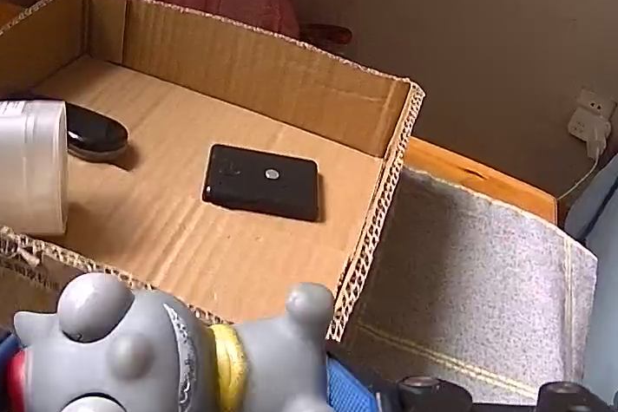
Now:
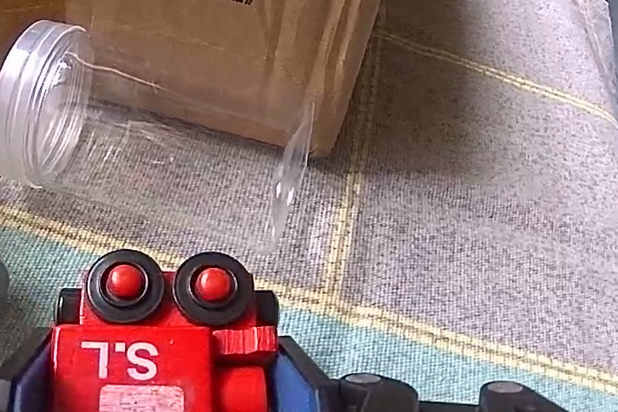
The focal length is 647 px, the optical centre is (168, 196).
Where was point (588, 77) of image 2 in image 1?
[547, 360]
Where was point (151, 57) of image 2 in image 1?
hidden
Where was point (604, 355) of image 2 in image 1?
out of view
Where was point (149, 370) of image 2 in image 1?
out of view
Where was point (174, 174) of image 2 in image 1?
out of view
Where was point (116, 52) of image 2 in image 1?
hidden
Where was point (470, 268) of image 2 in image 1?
out of view
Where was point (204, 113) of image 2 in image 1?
out of view
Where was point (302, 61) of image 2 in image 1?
hidden
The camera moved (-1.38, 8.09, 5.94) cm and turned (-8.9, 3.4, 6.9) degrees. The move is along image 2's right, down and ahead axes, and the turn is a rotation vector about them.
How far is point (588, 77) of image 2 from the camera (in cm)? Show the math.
Same point in image 1: (547, 360)
Lens distortion: too large to triangulate
Estimated depth ≈ 28.6 cm
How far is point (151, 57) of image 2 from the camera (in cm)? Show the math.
Same point in image 1: hidden, so can't triangulate
Estimated depth ≈ 21.0 cm
